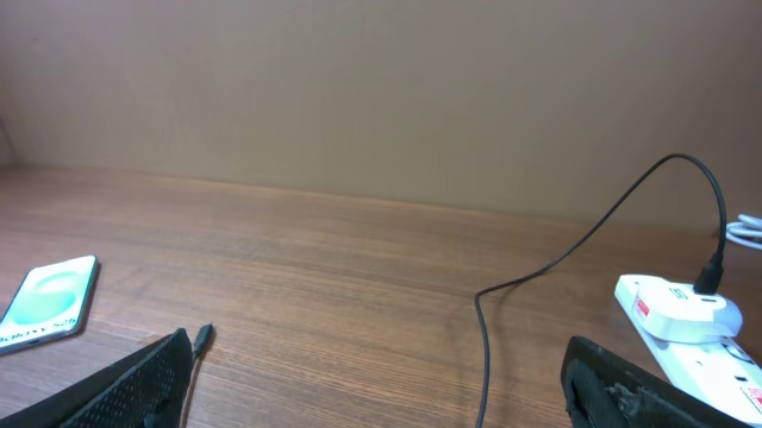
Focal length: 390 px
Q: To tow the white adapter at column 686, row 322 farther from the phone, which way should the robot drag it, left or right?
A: right
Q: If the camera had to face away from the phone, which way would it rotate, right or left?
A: right
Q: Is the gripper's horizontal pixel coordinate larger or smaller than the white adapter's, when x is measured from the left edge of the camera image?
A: smaller
